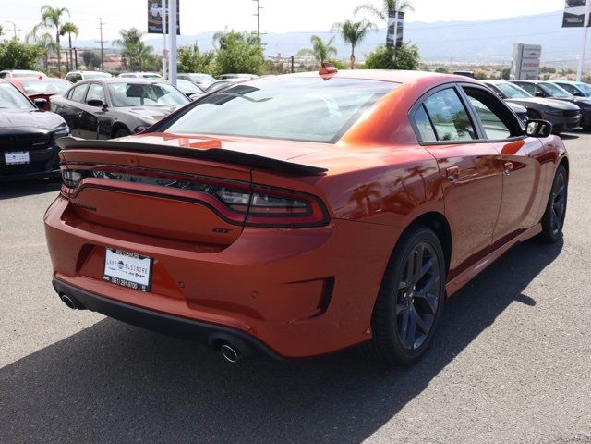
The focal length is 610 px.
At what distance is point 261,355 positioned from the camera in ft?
8.20

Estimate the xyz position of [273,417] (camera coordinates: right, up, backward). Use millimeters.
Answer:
(-97, -873, -2713)

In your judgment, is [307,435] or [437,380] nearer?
[307,435]

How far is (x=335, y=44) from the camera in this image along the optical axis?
45.5 meters

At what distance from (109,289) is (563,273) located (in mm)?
3594

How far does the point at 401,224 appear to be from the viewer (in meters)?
2.84

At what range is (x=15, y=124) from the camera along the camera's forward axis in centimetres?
796

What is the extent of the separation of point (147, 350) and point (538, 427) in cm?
202

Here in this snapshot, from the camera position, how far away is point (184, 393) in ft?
9.54

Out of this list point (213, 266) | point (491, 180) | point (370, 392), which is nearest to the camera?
point (213, 266)

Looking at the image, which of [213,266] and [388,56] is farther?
[388,56]

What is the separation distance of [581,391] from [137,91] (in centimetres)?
935

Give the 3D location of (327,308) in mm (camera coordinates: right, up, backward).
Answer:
(134, -362, -2547)

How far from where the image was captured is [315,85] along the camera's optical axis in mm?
3666

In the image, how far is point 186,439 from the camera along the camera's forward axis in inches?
99.7

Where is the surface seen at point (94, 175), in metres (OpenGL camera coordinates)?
(-0.96, 0.22, -2.91)

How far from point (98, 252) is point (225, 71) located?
38.0m

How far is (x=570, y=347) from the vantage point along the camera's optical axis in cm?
347

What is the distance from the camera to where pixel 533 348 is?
11.3ft

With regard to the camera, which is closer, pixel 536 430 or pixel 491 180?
pixel 536 430

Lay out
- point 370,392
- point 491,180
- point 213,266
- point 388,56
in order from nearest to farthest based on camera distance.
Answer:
1. point 213,266
2. point 370,392
3. point 491,180
4. point 388,56

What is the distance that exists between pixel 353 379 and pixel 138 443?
43.3 inches

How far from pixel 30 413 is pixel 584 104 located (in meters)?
18.3
